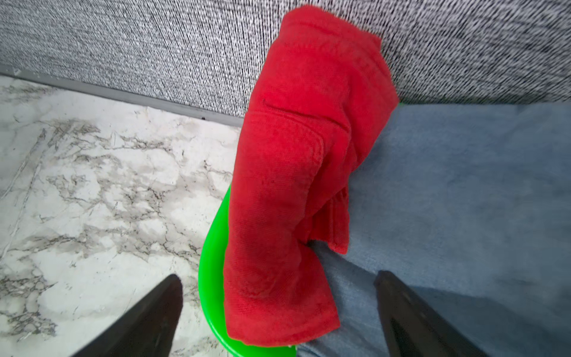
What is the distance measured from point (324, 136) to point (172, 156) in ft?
0.94

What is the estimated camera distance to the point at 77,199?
1.022 feet

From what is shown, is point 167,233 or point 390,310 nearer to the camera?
point 390,310

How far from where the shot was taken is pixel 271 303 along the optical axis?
136 millimetres

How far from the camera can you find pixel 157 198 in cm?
30.6

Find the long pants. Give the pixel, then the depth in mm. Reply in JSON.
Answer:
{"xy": [293, 155], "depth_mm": 129}

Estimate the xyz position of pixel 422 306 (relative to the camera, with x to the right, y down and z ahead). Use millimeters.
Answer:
(52, 45, 72)

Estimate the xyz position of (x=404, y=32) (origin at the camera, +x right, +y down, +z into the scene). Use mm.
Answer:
(126, -132, 200)

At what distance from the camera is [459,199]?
0.19m

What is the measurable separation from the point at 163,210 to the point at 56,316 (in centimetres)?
16.5

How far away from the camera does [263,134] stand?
0.13 m

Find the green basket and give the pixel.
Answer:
(213, 262)

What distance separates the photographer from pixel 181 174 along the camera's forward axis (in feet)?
1.05

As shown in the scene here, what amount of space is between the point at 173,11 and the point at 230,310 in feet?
0.99

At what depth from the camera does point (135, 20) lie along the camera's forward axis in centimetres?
26.3

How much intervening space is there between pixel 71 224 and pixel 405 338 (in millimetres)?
418

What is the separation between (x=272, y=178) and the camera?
0.428 feet

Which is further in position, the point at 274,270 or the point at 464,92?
the point at 464,92

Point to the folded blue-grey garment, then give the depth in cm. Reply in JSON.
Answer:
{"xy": [463, 185], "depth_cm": 18.9}
